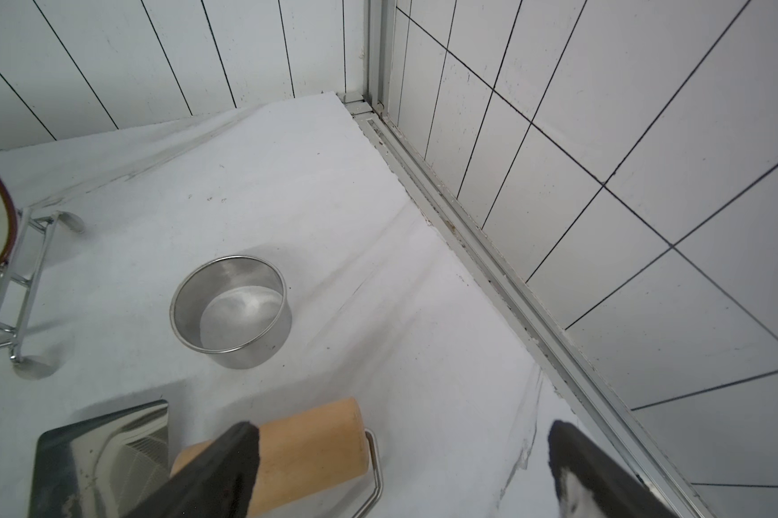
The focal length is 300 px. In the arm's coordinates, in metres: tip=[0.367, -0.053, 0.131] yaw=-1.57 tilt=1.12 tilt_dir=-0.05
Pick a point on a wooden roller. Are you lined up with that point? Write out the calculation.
Wooden roller: pixel (308, 444)
Going straight down, the gripper lands at: (387, 477)
Error right in the image ≈ -0.044 m
Error up in the image ≈ 0.008 m
Image right, in the arm's axes = (cos(yaw), sin(yaw)) = (cos(-1.57), sin(-1.57)) = (0.001, -1.000)
Image up, in the arm's axes = (-sin(yaw), cos(yaw)) = (1.000, 0.001)
Move = error right × image right + error up × image up = -0.044 × (0.001, -1.000) + 0.008 × (1.000, 0.001) = (0.008, 0.044) m
Goal = tip + move = (0.367, -0.053) + (0.008, 0.044) = (0.375, -0.009) m
Distance to move = √(0.008² + 0.044²) = 0.045 m
Lined up (within 0.02 m)? 0.045 ≥ 0.02, so no
